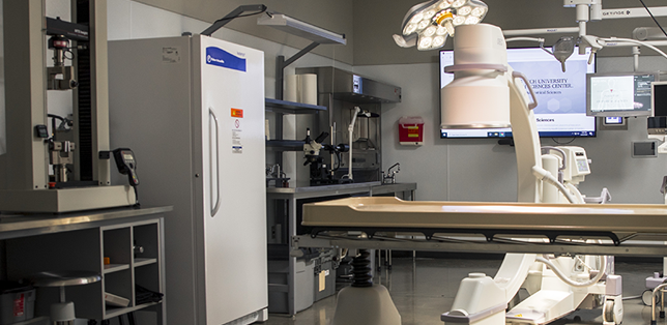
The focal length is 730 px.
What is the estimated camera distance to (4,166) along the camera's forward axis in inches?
150

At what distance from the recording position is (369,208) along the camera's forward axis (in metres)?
3.24

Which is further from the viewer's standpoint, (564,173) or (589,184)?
(589,184)

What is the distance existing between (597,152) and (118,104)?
5.05 metres

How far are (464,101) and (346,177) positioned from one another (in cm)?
380

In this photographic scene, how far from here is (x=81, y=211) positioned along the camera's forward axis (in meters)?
3.77

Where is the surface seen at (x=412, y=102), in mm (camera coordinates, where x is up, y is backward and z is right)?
(678, -8264, 910)

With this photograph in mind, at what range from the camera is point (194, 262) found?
448cm

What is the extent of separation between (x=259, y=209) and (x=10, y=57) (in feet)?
6.16

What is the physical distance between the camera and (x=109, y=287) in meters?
4.14

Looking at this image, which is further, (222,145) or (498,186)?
(498,186)

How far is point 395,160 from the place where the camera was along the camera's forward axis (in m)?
8.37

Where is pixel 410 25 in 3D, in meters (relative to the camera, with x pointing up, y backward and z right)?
(0.59, -3.13, 0.34)

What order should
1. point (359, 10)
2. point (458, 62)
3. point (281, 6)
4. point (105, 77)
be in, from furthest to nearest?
point (359, 10)
point (281, 6)
point (105, 77)
point (458, 62)

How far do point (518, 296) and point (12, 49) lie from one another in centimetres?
397

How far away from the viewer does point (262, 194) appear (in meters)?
5.04

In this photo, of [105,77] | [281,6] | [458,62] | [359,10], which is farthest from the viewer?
[359,10]

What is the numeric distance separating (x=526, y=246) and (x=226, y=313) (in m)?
2.28

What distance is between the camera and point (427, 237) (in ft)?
10.4

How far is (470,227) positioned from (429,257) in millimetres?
5230

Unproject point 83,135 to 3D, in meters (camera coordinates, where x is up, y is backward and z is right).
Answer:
(0.15, -4.07, -1.32)

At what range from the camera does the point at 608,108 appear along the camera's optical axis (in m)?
6.28
